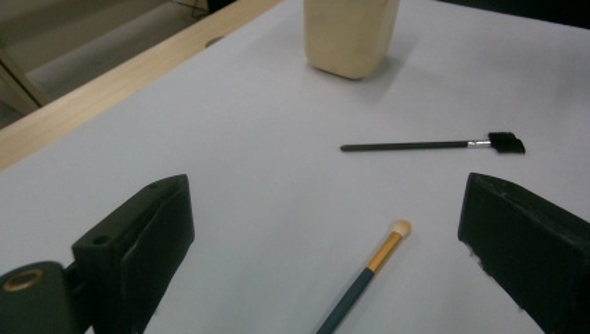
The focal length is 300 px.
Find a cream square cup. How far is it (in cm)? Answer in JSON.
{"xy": [349, 34], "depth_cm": 29.3}
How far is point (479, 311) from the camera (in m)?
0.185
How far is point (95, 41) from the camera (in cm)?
129.6
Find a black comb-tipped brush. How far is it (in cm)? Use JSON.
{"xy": [434, 145], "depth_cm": 27.0}
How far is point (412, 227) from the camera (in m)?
0.222
